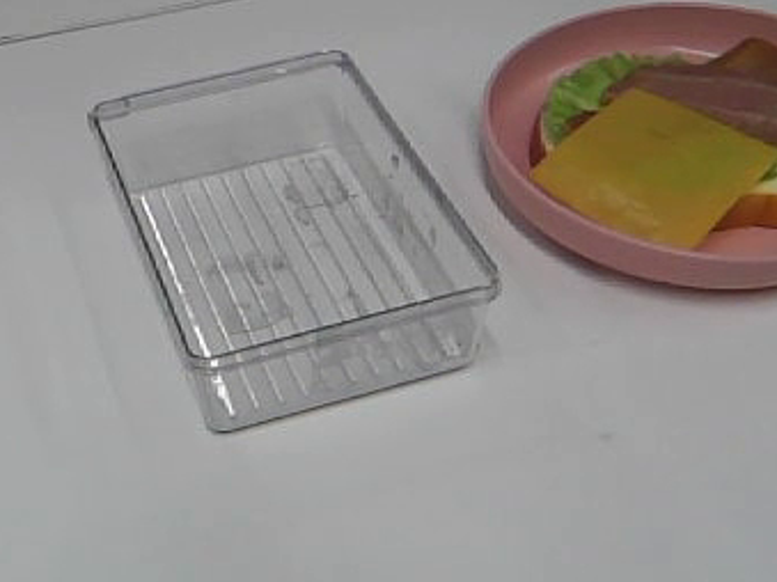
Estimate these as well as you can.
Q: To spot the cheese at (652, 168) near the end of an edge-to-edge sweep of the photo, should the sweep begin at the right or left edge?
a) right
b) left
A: b
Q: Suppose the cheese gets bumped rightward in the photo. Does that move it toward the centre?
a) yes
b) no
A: b
